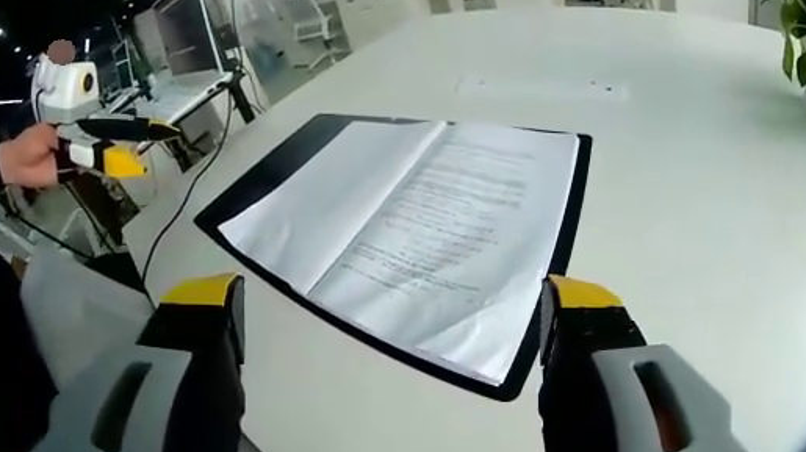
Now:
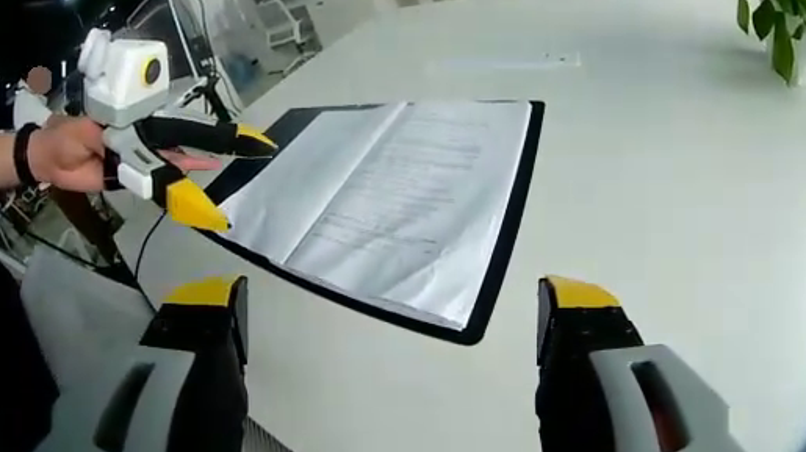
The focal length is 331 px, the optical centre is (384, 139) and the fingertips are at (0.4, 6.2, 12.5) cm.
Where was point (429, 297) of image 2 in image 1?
[469, 352]
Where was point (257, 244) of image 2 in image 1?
[279, 267]
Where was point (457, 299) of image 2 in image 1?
[498, 356]
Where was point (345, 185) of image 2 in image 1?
[378, 211]
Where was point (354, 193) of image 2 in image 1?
[388, 222]
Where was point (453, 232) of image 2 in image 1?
[497, 281]
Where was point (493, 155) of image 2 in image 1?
[540, 194]
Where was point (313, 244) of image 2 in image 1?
[342, 276]
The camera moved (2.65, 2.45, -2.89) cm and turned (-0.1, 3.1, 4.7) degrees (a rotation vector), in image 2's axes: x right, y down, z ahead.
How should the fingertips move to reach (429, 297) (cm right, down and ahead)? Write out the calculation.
In image 1: (469, 352)
Lens distortion: too large to triangulate
Depth ≈ 21.6 cm
Right of the camera ≈ 3.2 cm
Down from the camera ≈ 11.3 cm
Offset = (right, down, depth) - fingertips = (3.2, 11.3, 21.6) - (0.4, 6.2, 12.5) = (2.8, 5.1, 9.1) cm
Would the fingertips close on that exact spot? no
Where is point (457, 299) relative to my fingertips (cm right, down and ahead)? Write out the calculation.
In image 1: (498, 356)
Lens distortion: too large to triangulate
Depth ≈ 21.3 cm
Right of the camera ≈ 5.2 cm
Down from the camera ≈ 11.4 cm
Offset = (right, down, depth) - fingertips = (5.2, 11.4, 21.3) - (0.4, 6.2, 12.5) = (4.8, 5.2, 8.8) cm
Would the fingertips close on that exact spot? no
